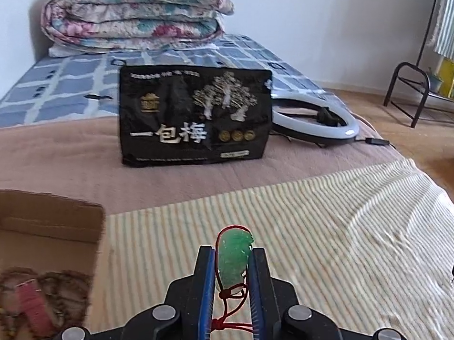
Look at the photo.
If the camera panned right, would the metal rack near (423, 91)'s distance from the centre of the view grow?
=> no
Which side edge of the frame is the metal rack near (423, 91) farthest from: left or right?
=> left
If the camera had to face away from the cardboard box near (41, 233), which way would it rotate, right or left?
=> right
